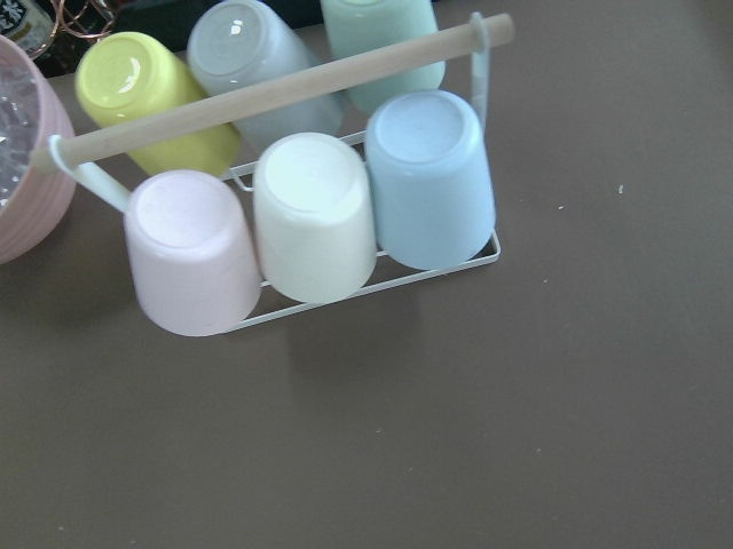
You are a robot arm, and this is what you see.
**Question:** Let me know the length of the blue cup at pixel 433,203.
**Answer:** 10.1 centimetres.

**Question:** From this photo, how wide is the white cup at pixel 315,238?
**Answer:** 5.9 centimetres.

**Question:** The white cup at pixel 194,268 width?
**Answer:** 6.4 centimetres.

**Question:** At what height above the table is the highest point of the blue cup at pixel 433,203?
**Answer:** 16.2 centimetres.

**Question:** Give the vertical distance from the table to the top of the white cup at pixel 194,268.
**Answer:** 16.6 centimetres.

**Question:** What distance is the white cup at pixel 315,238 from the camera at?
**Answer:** 26.7 centimetres.

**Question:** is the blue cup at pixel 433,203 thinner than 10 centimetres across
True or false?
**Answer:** True.

